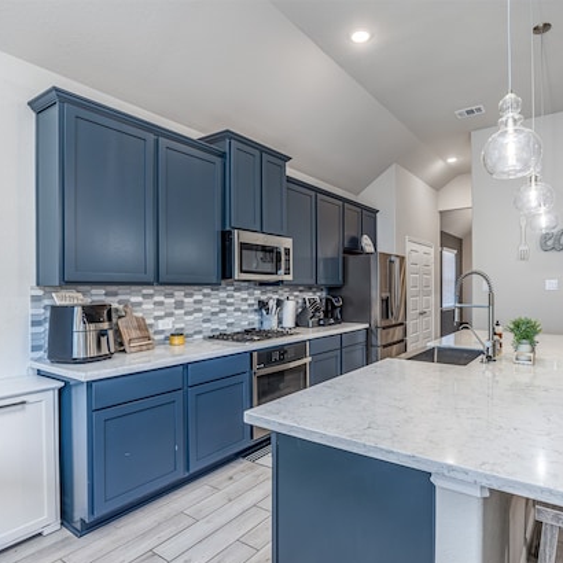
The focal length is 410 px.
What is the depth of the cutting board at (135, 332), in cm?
267.2
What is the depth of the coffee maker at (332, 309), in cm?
477.3
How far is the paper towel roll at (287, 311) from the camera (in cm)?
407.4
